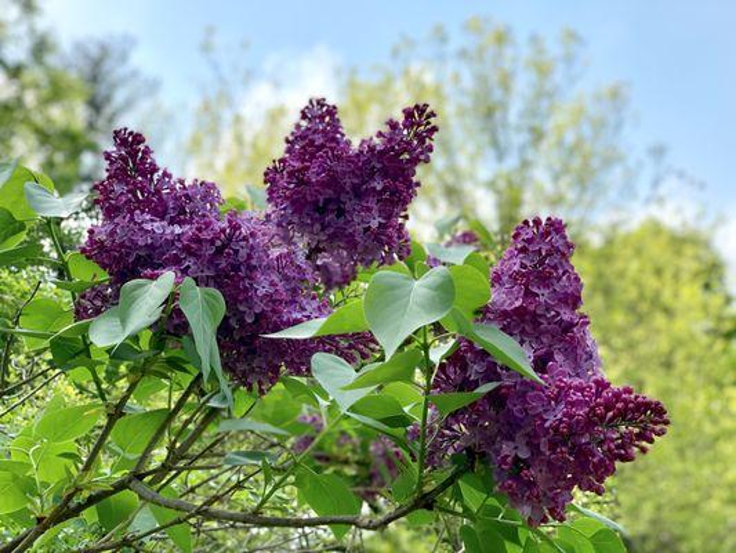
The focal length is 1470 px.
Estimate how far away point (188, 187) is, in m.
0.90
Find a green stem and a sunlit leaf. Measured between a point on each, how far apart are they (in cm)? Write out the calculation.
Green stem: at (68, 275), depth ≈ 93.6 cm
Sunlit leaf: at (406, 304), depth ≈ 74.2 cm
Gap in the image plane ≈ 21.0 cm
Depth gap = 93.6 - 74.2 = 19.4 cm
Distance = √(gap in the image plane² + depth gap²) = √(21.0² + 19.4²) = 28.6 cm
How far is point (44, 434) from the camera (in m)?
0.89
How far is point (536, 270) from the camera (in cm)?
82.9
